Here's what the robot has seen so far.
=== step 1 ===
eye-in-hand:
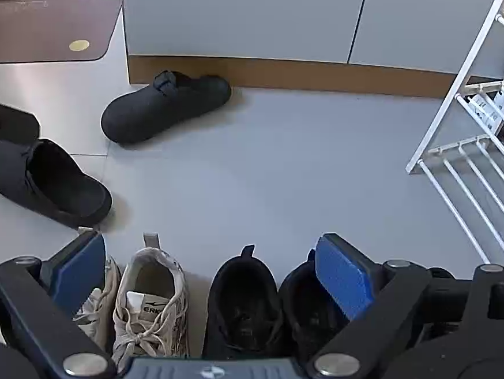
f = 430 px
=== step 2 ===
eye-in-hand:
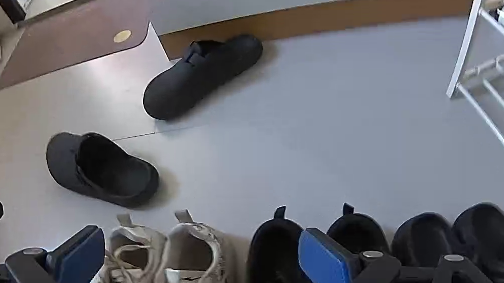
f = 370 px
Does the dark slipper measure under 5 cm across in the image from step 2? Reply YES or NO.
NO

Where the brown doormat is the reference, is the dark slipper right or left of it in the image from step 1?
right

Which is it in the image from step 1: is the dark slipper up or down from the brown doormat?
down

